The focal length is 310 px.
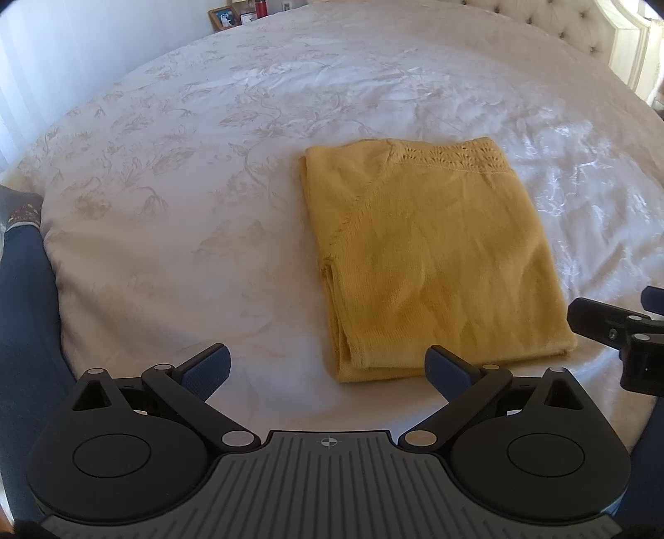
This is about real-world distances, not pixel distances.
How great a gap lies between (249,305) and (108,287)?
0.146m

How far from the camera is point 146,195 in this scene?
307 mm

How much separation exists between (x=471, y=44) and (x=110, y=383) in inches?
43.90

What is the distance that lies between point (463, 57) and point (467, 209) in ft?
2.203

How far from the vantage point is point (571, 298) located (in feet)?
0.709

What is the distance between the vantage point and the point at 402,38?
2.246ft

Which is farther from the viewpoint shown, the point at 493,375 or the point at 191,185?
the point at 191,185

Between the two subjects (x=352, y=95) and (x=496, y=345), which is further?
(x=352, y=95)

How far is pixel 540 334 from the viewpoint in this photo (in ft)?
0.609

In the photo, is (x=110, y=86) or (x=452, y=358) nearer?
(x=452, y=358)

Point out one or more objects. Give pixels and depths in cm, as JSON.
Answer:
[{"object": "yellow knit garment", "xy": [431, 265], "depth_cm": 22.0}]

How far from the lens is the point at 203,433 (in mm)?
61

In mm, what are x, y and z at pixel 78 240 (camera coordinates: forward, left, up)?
(275, 297, 44)

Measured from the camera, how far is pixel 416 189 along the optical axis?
0.835ft

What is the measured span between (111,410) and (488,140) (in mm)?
376

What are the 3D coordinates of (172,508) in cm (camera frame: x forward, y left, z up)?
(3.7, 2.7, -4.0)

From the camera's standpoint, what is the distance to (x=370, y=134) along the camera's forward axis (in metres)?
0.351

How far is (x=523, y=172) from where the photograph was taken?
30.9 centimetres
